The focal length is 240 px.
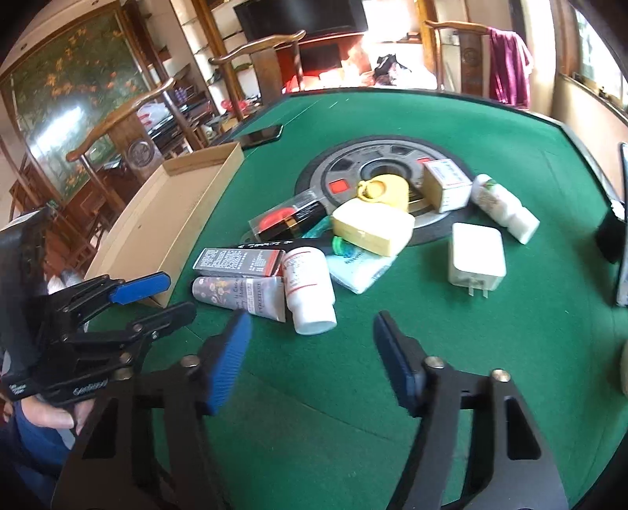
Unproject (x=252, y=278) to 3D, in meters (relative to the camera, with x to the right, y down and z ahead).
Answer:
(-0.048, 0.018, 0.195)

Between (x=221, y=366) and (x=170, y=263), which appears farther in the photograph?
(x=170, y=263)

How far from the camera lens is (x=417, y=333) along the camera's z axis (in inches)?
6.32

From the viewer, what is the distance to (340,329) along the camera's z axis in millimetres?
179

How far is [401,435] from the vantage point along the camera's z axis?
0.12 m

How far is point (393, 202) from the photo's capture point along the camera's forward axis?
0.686 feet

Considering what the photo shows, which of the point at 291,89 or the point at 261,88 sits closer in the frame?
the point at 261,88

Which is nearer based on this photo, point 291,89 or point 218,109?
point 291,89

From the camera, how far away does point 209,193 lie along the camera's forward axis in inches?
12.34

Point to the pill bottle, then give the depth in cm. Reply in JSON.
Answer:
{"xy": [308, 290], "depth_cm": 17.0}

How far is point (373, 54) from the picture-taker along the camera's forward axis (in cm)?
152.4

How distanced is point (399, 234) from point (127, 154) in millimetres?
886

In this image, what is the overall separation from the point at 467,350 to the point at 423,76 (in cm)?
193.0

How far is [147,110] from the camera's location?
1.34 m

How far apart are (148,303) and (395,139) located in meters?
0.41

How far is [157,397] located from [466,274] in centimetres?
19.9

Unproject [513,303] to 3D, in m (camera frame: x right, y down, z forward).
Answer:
(0.167, 0.039, 0.145)

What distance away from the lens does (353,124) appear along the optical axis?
396 millimetres
